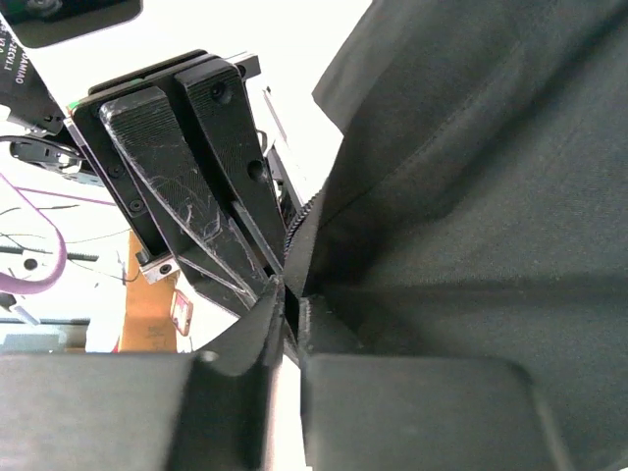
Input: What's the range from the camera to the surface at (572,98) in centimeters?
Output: 20.2
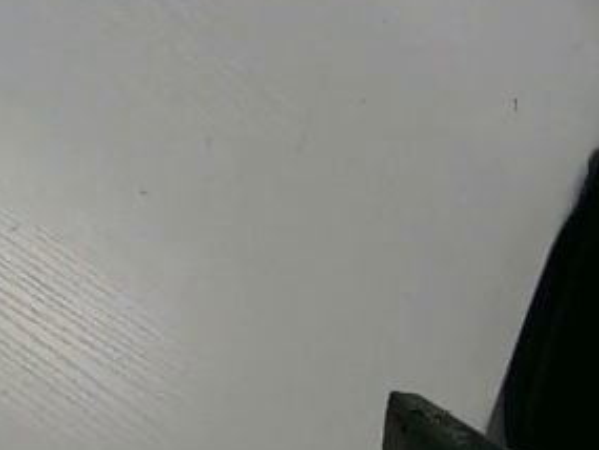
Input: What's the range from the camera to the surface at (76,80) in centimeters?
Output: 43.3
